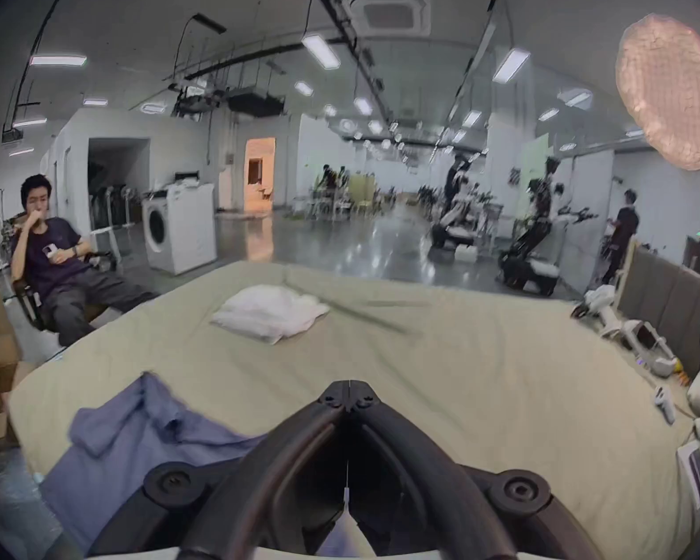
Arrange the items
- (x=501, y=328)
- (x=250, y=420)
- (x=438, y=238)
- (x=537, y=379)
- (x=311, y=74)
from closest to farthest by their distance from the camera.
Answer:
(x=250, y=420), (x=537, y=379), (x=501, y=328), (x=438, y=238), (x=311, y=74)

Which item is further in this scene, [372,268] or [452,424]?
[372,268]

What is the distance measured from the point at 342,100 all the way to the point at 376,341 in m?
7.424

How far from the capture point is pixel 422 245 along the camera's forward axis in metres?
3.845

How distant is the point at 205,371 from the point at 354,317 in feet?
1.329

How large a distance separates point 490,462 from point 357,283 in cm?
74.6

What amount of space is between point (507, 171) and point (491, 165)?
1.293 feet

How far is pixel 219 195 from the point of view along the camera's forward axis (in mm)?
6137

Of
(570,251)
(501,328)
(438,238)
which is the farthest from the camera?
(438,238)

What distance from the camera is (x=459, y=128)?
5668 millimetres

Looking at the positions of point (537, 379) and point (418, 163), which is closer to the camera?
point (537, 379)

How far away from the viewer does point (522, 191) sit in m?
3.470

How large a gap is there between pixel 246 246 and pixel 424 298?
9.846 feet

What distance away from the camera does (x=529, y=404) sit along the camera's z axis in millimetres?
375

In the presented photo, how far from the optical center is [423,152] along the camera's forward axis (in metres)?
6.033

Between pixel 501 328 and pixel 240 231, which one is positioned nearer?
pixel 501 328

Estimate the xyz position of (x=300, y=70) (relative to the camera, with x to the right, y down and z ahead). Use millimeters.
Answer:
(-1322, -5547, 5044)

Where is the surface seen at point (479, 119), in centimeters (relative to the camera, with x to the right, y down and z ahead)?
(345.8, -431.2, 521.3)

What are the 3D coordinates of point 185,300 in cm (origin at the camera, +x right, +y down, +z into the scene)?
(-52.4, 6.6, 69.0)

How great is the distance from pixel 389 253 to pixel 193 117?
21.178 ft

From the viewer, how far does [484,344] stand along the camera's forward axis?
579 mm

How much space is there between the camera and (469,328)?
0.657 metres

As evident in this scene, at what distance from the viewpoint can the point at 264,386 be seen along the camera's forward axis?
0.414 metres
